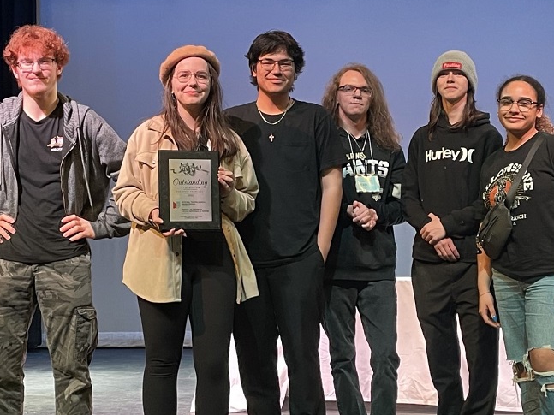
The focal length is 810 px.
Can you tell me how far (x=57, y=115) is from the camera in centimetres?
276

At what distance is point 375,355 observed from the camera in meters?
2.98

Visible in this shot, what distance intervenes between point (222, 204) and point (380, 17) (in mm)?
3813

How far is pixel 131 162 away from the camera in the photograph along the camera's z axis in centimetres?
249

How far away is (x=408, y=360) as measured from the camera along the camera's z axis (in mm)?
4040

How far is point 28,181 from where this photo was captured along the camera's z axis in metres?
2.70

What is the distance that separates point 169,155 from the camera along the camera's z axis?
236 centimetres

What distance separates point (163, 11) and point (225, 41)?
0.55 m

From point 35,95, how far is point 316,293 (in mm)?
1147

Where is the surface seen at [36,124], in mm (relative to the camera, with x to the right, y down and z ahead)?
(-815, -281, 2734)

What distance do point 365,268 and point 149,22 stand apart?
3907 millimetres

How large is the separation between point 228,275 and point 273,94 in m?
0.69

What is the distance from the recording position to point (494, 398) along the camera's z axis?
293 cm

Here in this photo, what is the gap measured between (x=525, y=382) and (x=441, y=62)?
1.19 metres

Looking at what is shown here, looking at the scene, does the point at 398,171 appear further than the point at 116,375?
No

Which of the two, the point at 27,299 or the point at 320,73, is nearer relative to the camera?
the point at 27,299

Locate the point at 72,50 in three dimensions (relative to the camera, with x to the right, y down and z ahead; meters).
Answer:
(-1.61, -1.23, 6.34)

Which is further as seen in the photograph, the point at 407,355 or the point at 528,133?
the point at 407,355

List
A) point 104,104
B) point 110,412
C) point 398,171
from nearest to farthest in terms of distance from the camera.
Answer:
point 398,171, point 110,412, point 104,104

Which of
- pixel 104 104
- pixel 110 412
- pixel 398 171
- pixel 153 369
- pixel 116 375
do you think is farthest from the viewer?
pixel 104 104

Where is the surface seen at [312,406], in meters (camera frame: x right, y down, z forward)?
(0.12, 0.67, 2.70)

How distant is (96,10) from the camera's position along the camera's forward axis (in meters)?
6.30

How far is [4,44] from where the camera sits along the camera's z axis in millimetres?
6348
